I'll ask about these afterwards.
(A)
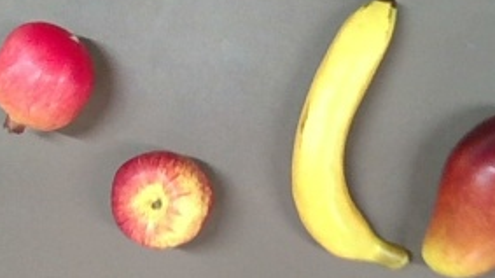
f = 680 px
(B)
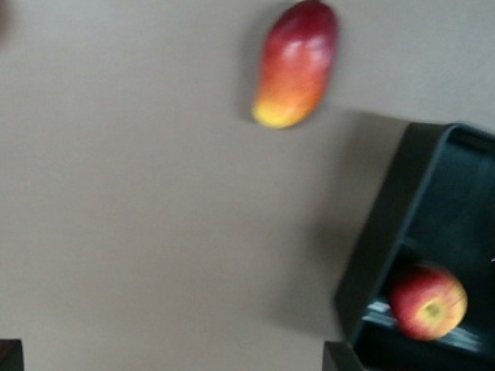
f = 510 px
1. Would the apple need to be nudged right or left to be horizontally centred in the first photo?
right
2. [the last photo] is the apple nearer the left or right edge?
right
